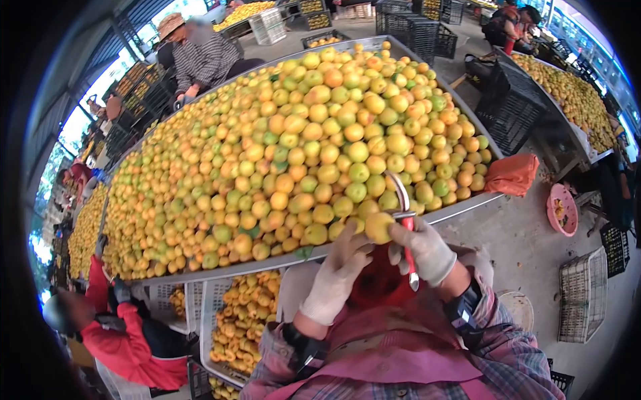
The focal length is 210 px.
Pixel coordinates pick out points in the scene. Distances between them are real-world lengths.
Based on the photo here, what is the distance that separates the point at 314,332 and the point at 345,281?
98 mm

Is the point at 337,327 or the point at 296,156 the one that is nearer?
the point at 337,327

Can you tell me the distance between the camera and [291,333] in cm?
26.7

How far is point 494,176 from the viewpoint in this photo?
408mm

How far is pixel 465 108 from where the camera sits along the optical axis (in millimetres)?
525

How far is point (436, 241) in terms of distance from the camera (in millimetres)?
253

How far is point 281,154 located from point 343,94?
219 mm

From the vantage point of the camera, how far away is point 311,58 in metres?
0.464

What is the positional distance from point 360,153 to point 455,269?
32.7cm

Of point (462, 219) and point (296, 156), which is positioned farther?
point (462, 219)

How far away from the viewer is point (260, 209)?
50.7 centimetres

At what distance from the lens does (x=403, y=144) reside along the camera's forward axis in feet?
1.444

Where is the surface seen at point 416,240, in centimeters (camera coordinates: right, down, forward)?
(13.1, 5.7, 25.7)

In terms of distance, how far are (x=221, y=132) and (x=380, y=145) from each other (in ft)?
1.776

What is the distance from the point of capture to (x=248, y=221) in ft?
1.656

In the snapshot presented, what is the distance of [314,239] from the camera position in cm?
45.0

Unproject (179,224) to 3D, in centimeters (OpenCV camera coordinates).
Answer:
(-48.8, 8.1, 58.1)

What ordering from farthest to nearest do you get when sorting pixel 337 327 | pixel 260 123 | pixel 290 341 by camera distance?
pixel 260 123 > pixel 337 327 > pixel 290 341

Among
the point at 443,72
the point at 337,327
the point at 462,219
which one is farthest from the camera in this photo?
the point at 443,72

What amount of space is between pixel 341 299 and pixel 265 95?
54.3cm

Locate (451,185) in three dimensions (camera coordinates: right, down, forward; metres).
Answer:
(0.333, -0.038, 0.449)

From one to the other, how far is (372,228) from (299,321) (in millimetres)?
178

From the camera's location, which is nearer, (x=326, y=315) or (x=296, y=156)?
(x=326, y=315)
